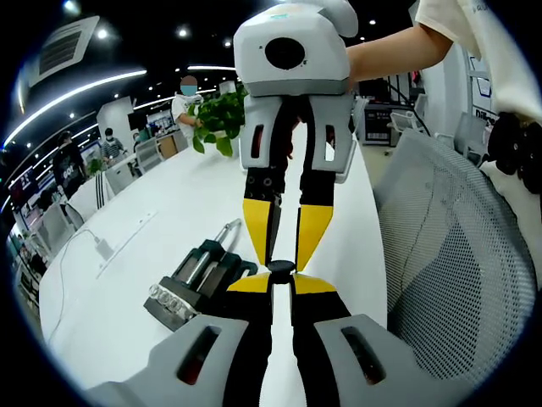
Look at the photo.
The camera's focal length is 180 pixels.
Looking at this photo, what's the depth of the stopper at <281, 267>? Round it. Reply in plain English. Somewhere near 5in.
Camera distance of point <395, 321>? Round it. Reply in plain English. 6in or so.
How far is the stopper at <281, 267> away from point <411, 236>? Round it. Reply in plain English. Just about 9in.
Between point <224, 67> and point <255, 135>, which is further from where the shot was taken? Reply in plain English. Point <224, 67>.
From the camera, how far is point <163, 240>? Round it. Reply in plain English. 13in.
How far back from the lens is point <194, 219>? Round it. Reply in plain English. Point <194, 219> sits about 16in away.
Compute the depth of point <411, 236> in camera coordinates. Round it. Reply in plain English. I'd say 9in.
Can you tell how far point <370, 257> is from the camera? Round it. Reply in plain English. Its depth is about 9in.
